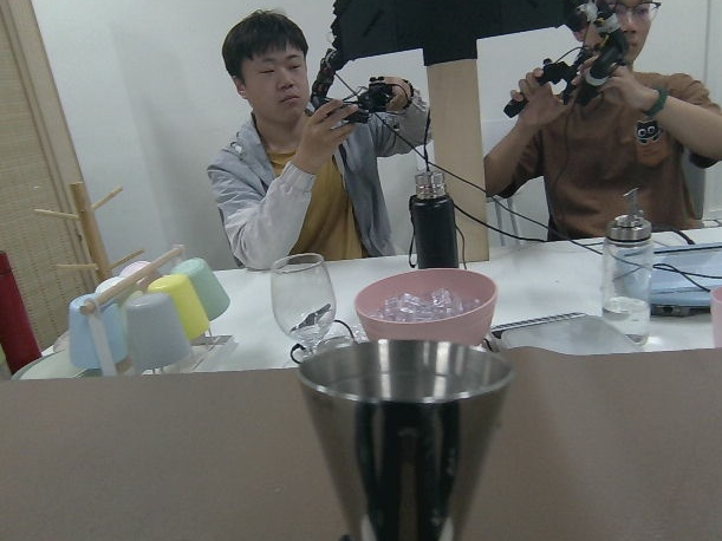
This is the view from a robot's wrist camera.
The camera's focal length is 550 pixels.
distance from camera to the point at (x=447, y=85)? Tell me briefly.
I'd estimate 103.2 centimetres.

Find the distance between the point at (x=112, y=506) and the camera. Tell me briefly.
Around 42.2 centimetres.

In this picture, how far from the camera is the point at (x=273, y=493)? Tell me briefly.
About 41.0 centimetres.

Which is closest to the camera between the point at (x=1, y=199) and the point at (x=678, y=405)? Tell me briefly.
Looks like the point at (x=678, y=405).

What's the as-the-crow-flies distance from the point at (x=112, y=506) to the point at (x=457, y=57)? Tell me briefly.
About 90.6 centimetres.

